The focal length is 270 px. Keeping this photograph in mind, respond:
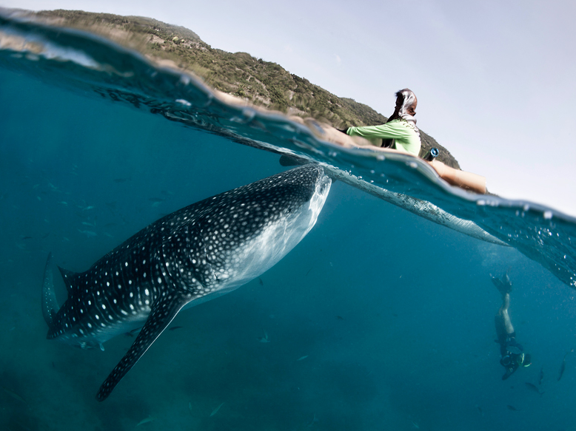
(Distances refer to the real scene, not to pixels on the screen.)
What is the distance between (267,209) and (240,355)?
32.2 ft

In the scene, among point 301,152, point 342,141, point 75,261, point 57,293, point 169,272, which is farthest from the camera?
point 75,261

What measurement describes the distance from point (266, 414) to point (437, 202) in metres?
10.4

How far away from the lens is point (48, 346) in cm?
1054

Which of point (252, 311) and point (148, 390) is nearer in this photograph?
point (148, 390)

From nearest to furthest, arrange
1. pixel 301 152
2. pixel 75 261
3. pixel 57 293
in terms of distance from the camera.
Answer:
1. pixel 301 152
2. pixel 57 293
3. pixel 75 261

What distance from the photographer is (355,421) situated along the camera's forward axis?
12.7m

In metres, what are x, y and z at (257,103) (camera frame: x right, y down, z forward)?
(-0.68, -2.46, 5.97)

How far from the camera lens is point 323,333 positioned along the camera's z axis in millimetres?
16230

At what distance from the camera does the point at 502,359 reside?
13.3 meters

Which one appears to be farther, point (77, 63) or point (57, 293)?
point (57, 293)

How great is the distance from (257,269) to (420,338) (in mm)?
42540

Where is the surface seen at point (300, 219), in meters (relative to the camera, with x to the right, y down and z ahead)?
(0.22, 0.08, 4.95)

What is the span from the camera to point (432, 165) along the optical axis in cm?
603

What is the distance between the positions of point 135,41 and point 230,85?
1773mm

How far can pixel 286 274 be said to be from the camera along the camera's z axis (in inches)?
1078

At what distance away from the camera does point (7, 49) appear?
7.88 m

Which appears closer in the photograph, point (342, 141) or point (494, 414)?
point (342, 141)

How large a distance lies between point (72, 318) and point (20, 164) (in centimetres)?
3382

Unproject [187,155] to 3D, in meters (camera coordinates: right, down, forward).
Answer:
(-16.56, -9.89, 44.63)

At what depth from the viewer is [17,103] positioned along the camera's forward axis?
38416mm

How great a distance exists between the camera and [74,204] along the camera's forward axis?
41.6ft

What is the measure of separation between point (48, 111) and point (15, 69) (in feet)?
109
